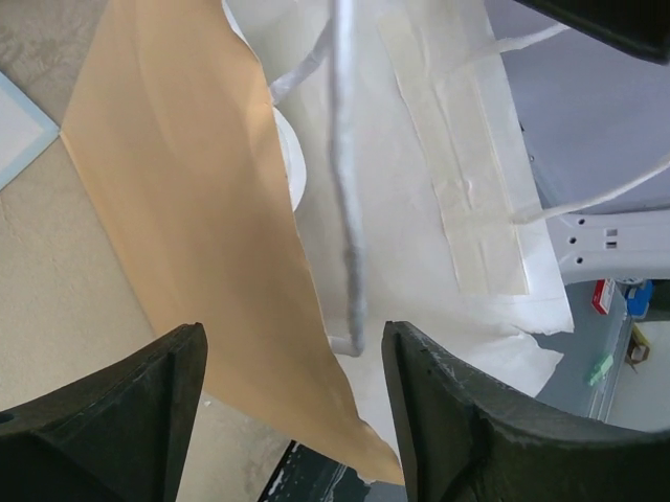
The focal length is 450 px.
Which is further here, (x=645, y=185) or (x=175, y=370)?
(x=645, y=185)

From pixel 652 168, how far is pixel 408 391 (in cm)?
67.7

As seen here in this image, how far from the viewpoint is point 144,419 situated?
3.69 inches

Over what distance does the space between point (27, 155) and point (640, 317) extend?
3.432 ft

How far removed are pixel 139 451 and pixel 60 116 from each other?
31.9 cm

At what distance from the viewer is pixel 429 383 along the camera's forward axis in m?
0.100

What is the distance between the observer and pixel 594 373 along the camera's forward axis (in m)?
0.792

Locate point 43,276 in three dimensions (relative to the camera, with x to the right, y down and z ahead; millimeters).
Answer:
(-209, 18, 313)

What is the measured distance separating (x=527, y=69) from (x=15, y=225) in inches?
24.73

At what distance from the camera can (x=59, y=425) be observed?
6.5 centimetres

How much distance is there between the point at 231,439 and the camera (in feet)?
1.293

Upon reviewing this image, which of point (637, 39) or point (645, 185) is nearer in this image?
point (637, 39)

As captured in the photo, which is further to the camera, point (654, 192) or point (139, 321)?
point (654, 192)

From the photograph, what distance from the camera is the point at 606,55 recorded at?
56.2cm

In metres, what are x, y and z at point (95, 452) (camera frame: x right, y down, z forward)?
(-0.040, 0.034, 0.073)

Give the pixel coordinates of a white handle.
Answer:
(345,209)

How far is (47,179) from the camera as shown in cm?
31.8

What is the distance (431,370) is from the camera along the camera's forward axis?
100 mm
